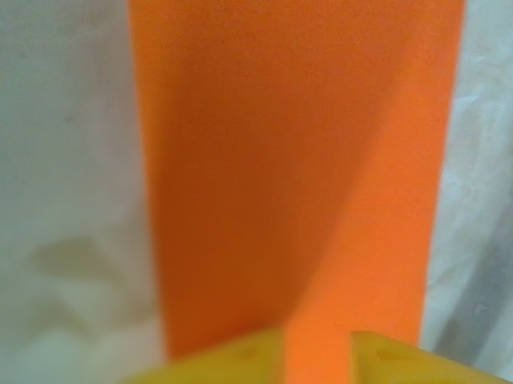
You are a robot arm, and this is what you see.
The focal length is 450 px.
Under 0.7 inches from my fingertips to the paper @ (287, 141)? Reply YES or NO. NO
